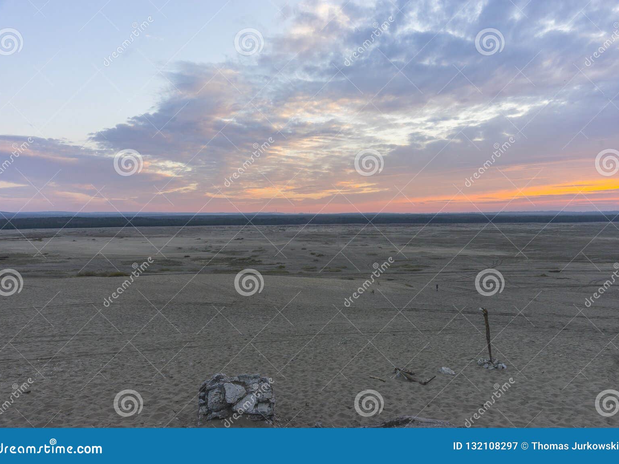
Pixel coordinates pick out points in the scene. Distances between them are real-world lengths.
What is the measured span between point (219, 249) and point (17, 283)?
3052 cm

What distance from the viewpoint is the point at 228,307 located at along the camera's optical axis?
815 inches

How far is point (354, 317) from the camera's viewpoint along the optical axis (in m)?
19.0

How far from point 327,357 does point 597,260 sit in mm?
42368

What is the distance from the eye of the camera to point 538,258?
140ft

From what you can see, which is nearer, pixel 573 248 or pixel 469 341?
pixel 469 341

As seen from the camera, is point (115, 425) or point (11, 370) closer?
point (115, 425)

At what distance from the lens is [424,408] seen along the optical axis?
9.08 m

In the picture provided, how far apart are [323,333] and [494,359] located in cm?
704

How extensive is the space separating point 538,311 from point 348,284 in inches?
521

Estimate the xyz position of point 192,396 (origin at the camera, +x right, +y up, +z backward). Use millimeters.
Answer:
(-3231, -4548, -9503)

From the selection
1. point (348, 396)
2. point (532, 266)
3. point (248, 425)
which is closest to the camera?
point (248, 425)

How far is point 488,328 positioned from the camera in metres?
11.8

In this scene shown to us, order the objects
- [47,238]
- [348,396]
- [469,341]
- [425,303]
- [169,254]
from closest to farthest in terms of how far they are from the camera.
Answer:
[348,396], [469,341], [425,303], [169,254], [47,238]

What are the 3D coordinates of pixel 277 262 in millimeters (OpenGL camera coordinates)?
(-3866, -3749, -41370)

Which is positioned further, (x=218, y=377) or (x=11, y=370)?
(x=11, y=370)

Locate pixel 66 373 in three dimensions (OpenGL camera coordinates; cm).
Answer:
(-767, -447, -1084)

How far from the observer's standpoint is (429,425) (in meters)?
7.10

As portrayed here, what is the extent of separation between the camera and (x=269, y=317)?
18683 millimetres

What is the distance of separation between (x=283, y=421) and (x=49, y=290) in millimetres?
22781

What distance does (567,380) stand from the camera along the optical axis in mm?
10728

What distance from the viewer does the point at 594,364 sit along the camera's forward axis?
476 inches

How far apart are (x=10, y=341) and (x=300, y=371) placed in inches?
463
